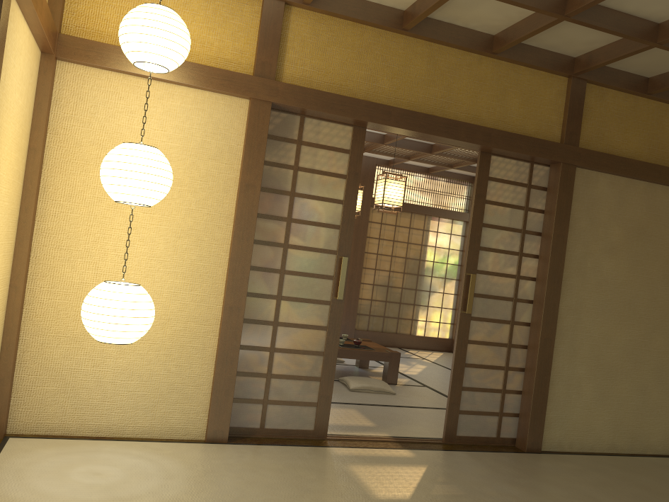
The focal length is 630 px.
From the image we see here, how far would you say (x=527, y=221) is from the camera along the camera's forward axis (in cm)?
493

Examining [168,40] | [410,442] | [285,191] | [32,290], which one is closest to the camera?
[168,40]

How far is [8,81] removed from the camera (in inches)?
114

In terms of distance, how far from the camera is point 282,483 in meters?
3.43

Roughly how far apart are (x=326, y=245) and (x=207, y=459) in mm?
1621

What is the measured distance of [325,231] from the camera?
174 inches

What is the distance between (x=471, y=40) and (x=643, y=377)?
308 centimetres

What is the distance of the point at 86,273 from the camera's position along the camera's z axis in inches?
151

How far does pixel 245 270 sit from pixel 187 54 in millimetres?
1406

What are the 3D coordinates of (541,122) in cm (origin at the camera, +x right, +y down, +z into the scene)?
(159, -98, 480)

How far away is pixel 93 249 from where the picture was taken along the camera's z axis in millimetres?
3835

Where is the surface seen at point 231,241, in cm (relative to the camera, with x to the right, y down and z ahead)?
(-66, -6, 405)

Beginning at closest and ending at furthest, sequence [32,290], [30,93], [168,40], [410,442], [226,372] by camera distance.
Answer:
[168,40] → [30,93] → [32,290] → [226,372] → [410,442]

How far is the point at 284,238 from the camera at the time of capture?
14.2 feet

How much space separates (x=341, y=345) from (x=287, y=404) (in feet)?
8.32

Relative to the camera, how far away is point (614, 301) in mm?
5050

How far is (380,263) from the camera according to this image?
33.4ft

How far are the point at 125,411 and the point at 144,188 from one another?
1.56 metres

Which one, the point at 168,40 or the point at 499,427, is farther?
the point at 499,427

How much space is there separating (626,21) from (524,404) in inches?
111

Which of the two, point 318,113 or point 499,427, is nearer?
point 318,113

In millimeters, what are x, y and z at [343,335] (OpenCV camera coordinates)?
(110, 1016, 7501)
